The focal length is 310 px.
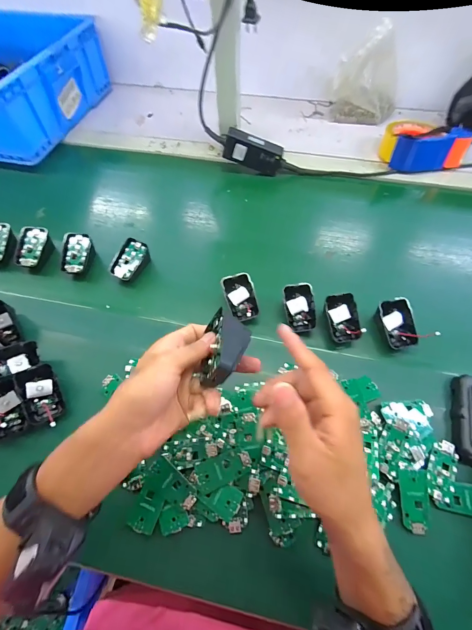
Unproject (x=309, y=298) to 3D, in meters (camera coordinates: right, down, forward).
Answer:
(0.109, -0.024, 0.459)

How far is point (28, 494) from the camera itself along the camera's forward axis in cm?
23.9

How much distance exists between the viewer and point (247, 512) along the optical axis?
0.345m

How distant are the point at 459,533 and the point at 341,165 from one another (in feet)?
2.103

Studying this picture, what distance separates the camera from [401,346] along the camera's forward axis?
1.415ft

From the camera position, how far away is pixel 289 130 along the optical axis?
0.720 metres

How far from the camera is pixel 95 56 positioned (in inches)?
30.25

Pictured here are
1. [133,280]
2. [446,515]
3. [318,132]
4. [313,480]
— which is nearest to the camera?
[313,480]

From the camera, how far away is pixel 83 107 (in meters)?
0.757

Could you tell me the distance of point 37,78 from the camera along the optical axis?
0.604 m

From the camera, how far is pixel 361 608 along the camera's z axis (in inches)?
9.22

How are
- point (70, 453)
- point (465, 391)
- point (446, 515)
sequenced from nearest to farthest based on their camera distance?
point (70, 453) → point (446, 515) → point (465, 391)

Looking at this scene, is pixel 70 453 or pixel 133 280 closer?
pixel 70 453

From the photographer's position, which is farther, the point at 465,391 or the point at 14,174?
the point at 14,174

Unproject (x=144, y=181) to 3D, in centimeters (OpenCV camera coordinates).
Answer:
(-25.0, -36.4, 83.9)

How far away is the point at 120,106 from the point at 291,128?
44.8cm

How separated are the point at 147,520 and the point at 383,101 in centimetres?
90.3

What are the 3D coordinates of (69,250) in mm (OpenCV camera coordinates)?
(-276, -107, 510)

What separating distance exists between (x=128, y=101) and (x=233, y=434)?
88.1cm

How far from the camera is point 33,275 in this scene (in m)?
0.525

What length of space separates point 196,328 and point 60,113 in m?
0.701

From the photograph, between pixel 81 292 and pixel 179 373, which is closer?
pixel 179 373

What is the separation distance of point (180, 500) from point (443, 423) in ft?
1.091
